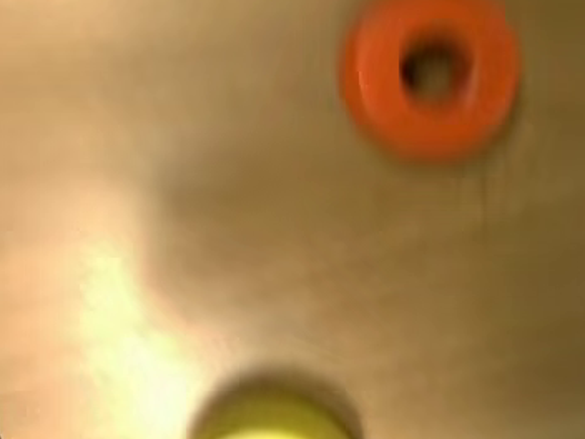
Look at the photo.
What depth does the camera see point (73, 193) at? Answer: ~168 millimetres
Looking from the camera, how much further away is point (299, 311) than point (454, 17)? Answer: ~31 millimetres
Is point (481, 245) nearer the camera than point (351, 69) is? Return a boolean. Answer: false
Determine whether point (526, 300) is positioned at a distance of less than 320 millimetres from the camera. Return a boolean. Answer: true
